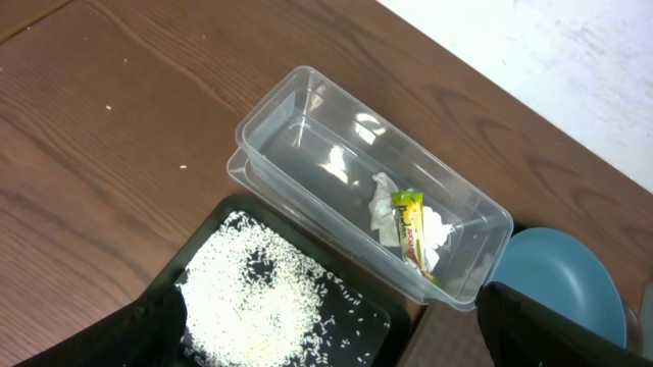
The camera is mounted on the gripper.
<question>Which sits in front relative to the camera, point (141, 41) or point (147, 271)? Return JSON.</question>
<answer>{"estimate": "point (147, 271)"}</answer>
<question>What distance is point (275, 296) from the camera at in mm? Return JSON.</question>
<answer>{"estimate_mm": 401}</answer>
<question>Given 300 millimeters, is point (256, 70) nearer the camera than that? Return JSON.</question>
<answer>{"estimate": false}</answer>
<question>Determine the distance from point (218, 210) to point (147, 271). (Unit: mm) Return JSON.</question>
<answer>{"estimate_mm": 106}</answer>
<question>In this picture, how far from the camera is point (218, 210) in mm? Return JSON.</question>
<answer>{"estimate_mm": 421}</answer>
